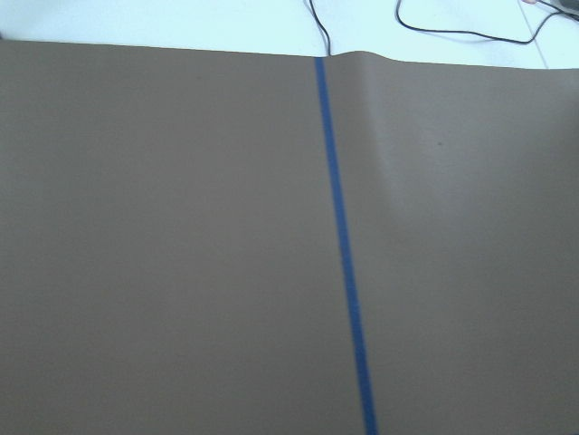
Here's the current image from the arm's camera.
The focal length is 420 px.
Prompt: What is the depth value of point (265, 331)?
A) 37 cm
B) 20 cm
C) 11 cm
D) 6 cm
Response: A) 37 cm

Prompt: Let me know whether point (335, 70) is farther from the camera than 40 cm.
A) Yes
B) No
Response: A) Yes

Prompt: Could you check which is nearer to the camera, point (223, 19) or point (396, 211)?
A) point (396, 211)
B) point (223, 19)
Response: A) point (396, 211)

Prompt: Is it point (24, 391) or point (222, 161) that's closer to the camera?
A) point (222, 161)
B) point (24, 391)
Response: B) point (24, 391)

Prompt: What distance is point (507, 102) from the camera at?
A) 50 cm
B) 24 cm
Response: A) 50 cm

